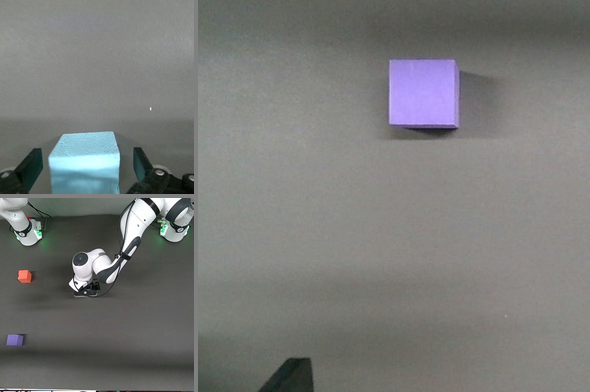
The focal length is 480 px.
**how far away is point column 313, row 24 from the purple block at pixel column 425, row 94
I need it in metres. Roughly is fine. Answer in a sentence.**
In the real scene, the purple block at pixel column 425, row 94 and point column 313, row 24 are separated by 0.16 m, point to point.

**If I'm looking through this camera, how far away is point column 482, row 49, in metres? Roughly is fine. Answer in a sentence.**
Point column 482, row 49 lies at roughly 0.49 m from the camera.

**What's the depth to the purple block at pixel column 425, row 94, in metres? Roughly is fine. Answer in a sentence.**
In this image, the depth of the purple block at pixel column 425, row 94 is roughly 0.44 m.

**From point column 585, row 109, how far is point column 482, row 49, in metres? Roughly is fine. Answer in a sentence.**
The distance separating point column 585, row 109 and point column 482, row 49 is roughly 0.12 m.

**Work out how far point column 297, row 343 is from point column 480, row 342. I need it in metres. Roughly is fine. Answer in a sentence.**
The Euclidean distance from point column 297, row 343 to point column 480, row 342 measures 0.20 m.

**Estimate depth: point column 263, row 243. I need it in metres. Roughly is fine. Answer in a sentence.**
Point column 263, row 243 appears at a camera distance of 0.55 m.

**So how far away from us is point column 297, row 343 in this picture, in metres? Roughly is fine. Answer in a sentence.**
The estimated depth of point column 297, row 343 from the camera is 0.56 m.

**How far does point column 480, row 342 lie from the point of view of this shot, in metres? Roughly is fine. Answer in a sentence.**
The picture puts point column 480, row 342 at a depth of 0.51 m.

